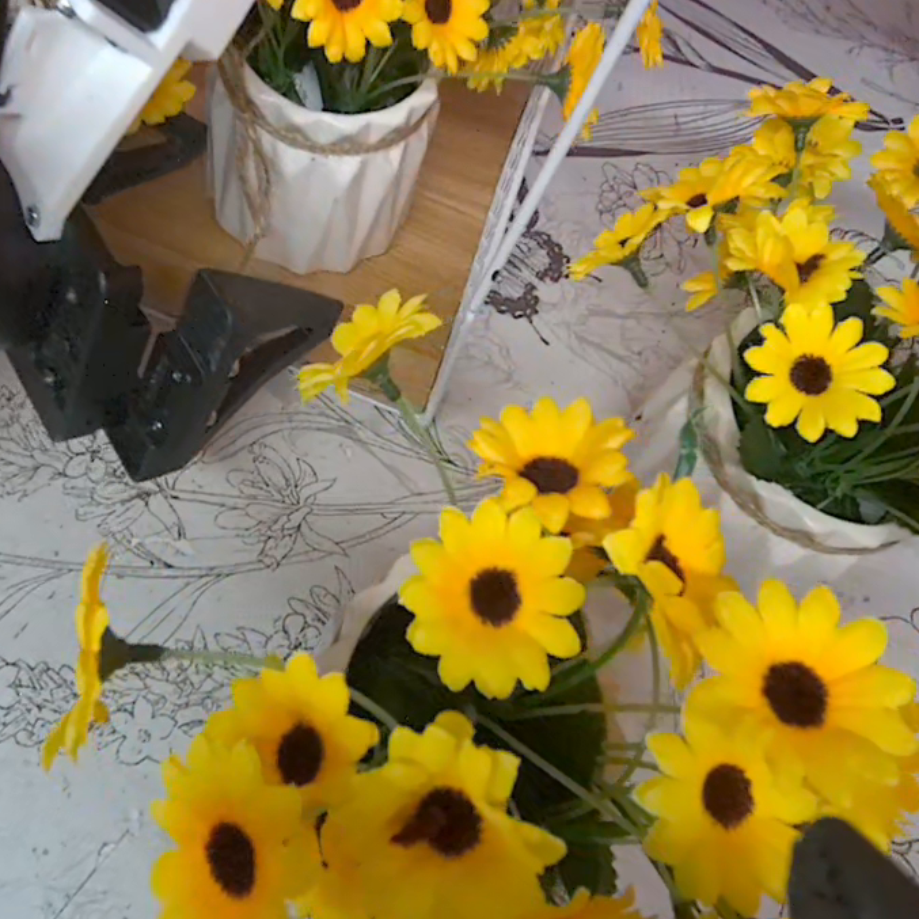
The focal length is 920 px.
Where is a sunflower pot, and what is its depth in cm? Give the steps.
Location: (315, 179)
Edges: (208, 155), (415, 181)
Size in pixels = sqrt((415 - 208)^2 + (181 - 155)^2) = 209 px
Physical size ≈ 8.2 cm
Distance = focal length * physical size / size in pixels = 920 * 8.2 / 209 = 36.1 cm
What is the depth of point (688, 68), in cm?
50.4
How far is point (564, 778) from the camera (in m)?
0.204
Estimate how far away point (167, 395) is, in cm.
27.4
